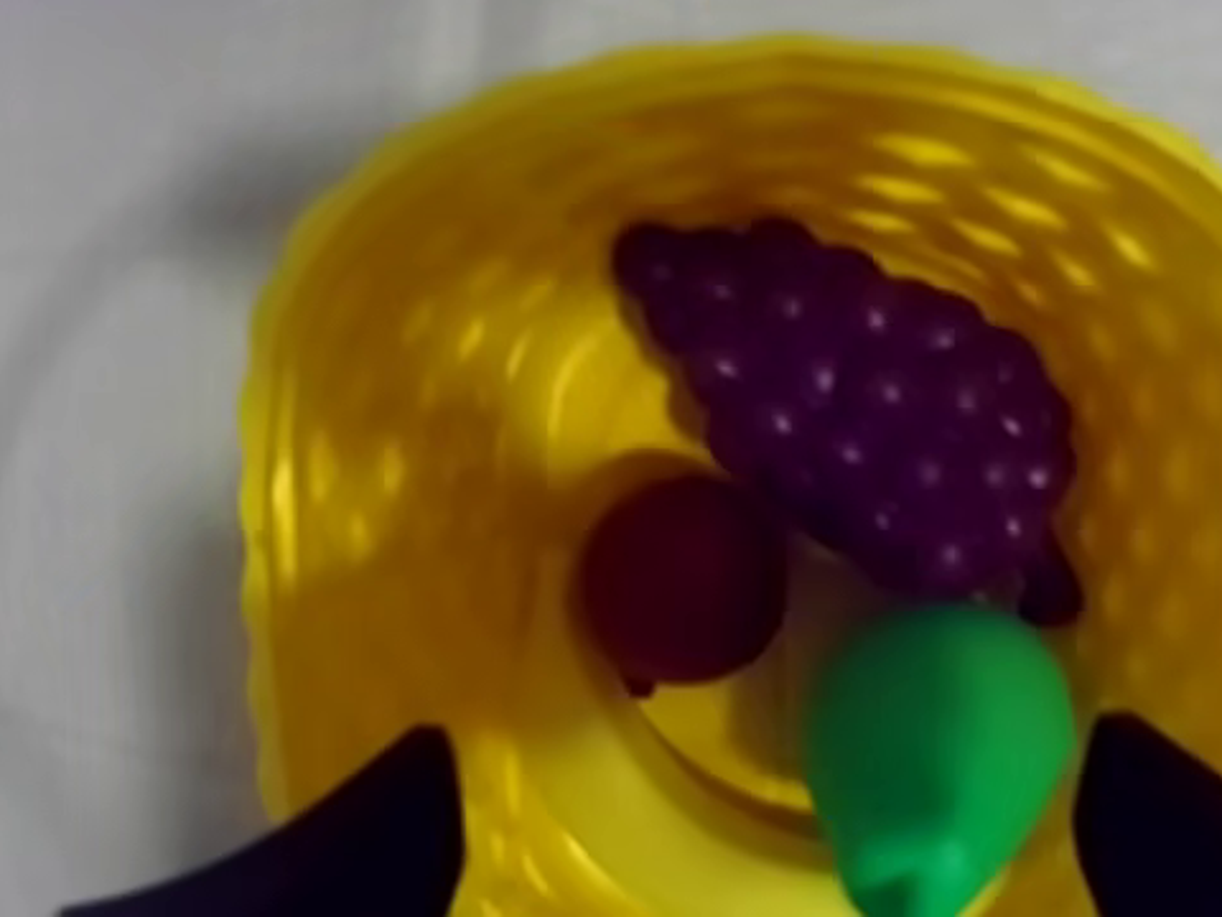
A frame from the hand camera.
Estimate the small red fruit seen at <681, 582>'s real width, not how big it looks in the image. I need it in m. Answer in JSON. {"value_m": 0.054}
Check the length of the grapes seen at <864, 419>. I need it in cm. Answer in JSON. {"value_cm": 12.7}
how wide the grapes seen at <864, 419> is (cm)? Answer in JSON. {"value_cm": 6.3}
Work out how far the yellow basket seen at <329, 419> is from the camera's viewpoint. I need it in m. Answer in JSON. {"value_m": 0.176}
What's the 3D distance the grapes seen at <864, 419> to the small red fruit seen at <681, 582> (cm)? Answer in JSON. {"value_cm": 5.8}
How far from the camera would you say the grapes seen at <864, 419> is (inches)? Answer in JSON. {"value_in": 8.7}
